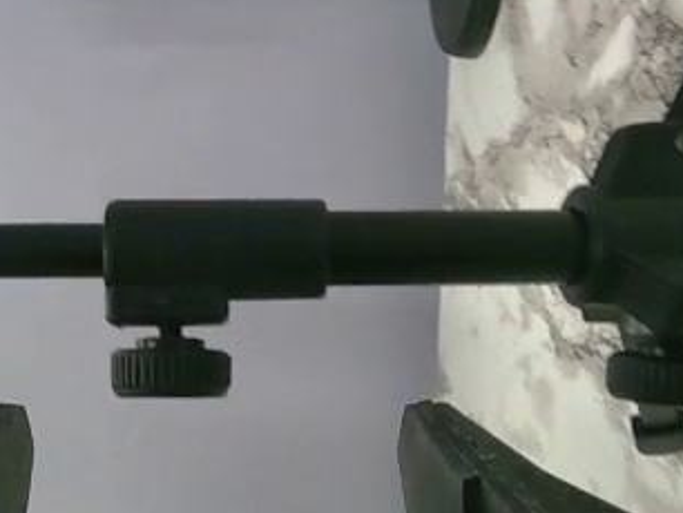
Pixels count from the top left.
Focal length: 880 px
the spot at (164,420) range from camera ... 61.8 centimeters
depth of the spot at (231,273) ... 15.3 centimeters
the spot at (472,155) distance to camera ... 51.1 centimeters
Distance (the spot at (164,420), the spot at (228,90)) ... 23.6 centimeters
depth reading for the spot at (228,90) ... 59.0 centimeters
